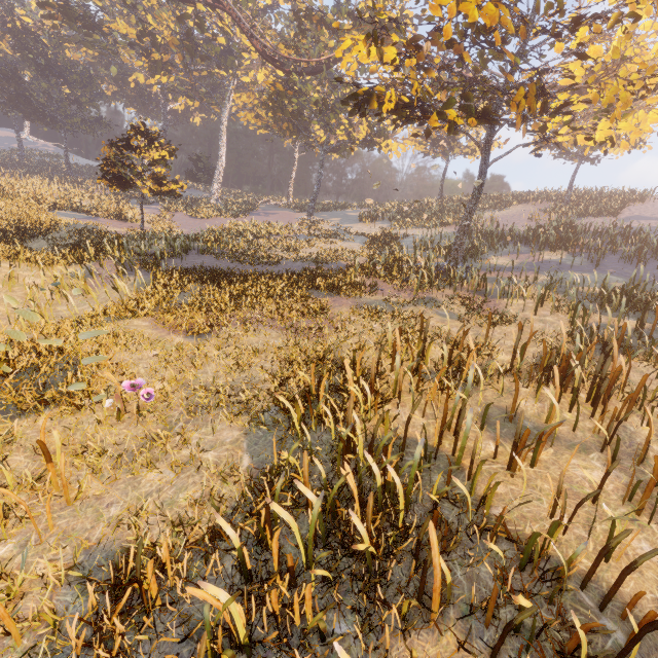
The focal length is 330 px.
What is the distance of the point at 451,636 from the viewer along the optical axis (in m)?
3.32

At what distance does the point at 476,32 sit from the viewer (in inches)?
373

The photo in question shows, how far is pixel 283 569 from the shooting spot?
13.1 ft

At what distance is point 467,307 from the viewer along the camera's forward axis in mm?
12180

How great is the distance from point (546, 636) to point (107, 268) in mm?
18775

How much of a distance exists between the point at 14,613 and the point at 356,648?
345cm

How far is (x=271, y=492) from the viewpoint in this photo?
5.03m

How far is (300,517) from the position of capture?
15.1 feet

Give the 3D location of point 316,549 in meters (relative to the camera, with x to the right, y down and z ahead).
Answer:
(-0.16, 2.80, 4.18)

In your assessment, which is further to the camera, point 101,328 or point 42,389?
point 101,328

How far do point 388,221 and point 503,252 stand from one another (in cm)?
1693

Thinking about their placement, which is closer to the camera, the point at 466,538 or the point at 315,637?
the point at 315,637

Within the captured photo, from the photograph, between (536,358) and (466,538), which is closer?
(466,538)

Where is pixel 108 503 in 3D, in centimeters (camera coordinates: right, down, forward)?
(-329, 260, 491)

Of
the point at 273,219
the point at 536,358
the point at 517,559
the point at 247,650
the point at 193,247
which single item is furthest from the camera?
the point at 273,219

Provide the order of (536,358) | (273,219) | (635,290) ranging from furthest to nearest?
(273,219) → (635,290) → (536,358)

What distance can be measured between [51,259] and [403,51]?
1819cm

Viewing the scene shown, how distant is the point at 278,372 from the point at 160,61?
168 feet

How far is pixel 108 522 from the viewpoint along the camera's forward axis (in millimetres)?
4625

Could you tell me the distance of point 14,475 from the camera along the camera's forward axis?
5.19m

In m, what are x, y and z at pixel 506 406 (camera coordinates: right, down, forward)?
(3.37, 1.47, 6.25)

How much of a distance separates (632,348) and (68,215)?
117 ft

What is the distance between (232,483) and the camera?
5242 millimetres
